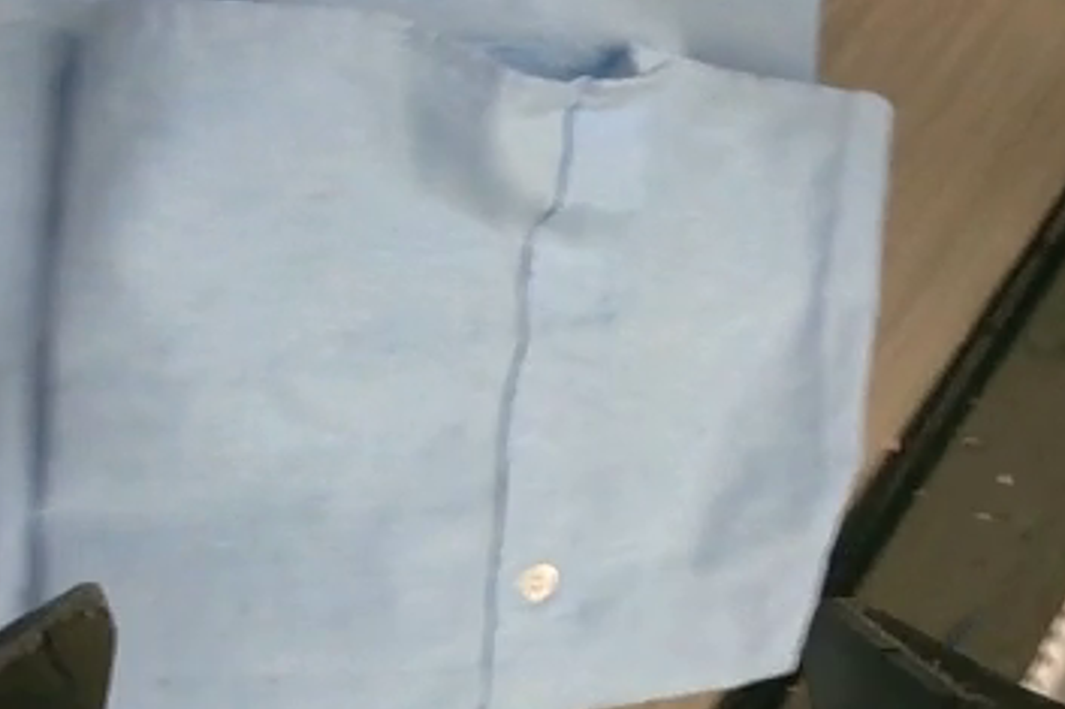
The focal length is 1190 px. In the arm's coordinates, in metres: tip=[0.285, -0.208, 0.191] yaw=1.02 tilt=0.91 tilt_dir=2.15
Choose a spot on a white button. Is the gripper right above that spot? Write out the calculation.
White button: at (538, 580)
Spot straight below the gripper: (159, 495)
Error right in the picture ~ 0.102 m
Error up in the picture ~ -0.028 m
Picture right, in the arm's axes = (cos(yaw), sin(yaw)) = (cos(1.02), sin(1.02)) = (0.523, 0.852)
Picture up, in the arm's axes = (-sin(yaw), cos(yaw)) = (-0.852, 0.523)
Move = error right * picture right + error up * picture up = 0.102 * (0.523, 0.852) + (-0.028) * (-0.852, 0.523) = (0.077, 0.072) m
Goal = tip + move = (0.285, -0.208) + (0.077, 0.072) = (0.362, -0.136) m
Length of the move = sqrt(0.077**2 + 0.072**2) = 0.105 m
Lined up (within 0.02 m)? 0.105 >= 0.02, so no
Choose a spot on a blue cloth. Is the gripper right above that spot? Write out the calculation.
Blue cloth: at (417, 212)
Spot straight below the gripper: (159, 495)
Error right in the picture ~ 0.053 m
Error up in the picture ~ 0.068 m
Picture right, in the arm's axes = (cos(yaw), sin(yaw)) = (cos(1.02), sin(1.02)) = (0.523, 0.852)
Picture up, in the arm's axes = (-sin(yaw), cos(yaw)) = (-0.852, 0.523)
Move = error right * picture right + error up * picture up = 0.053 * (0.523, 0.852) + 0.068 * (-0.852, 0.523) = (-0.030, 0.081) m
Goal = tip + move = (0.285, -0.208) + (-0.030, 0.081) = (0.255, -0.127) m
Length of the move = sqrt((-0.030)**2 + 0.081**2) = 0.086 m
Lined up (within 0.02 m)? 0.086 >= 0.02, so no
